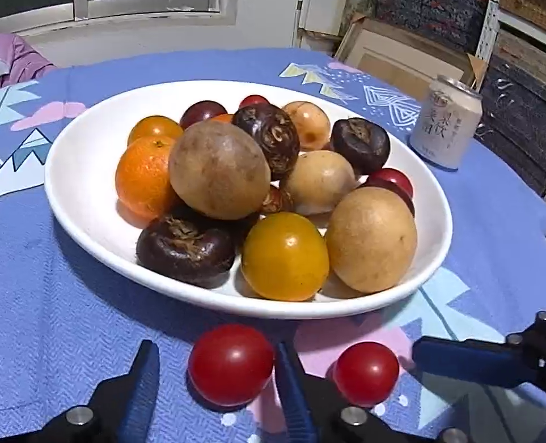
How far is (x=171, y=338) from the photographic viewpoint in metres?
0.138

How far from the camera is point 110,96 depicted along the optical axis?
32.8cm

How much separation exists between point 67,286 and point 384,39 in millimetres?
1466

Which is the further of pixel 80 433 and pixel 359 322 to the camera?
pixel 359 322

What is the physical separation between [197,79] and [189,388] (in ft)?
1.207

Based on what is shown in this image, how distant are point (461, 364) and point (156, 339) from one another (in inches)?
5.28

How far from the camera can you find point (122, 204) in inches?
7.31

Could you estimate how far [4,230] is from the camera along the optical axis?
164 mm

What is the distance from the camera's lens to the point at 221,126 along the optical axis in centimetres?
13.6

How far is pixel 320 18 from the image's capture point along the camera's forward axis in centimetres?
135.0

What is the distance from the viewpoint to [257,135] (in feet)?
0.565

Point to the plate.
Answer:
(85, 209)

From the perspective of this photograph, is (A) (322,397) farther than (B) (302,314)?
No

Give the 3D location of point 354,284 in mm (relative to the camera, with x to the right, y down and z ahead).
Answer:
(35, 26, 145)

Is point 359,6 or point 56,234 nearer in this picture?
point 56,234

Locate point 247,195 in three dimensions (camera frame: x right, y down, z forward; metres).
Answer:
(-0.010, -0.010, 0.138)

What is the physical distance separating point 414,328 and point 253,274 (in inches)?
3.84

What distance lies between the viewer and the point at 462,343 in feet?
0.420
